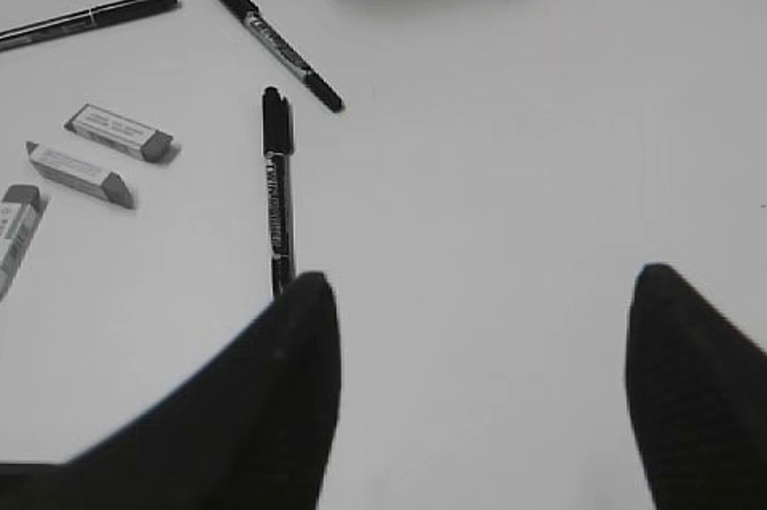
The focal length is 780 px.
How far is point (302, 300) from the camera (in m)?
0.11
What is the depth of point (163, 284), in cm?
38.0
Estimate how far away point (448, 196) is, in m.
0.41
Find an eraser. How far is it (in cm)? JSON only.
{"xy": [55, 166], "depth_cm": 40.1}
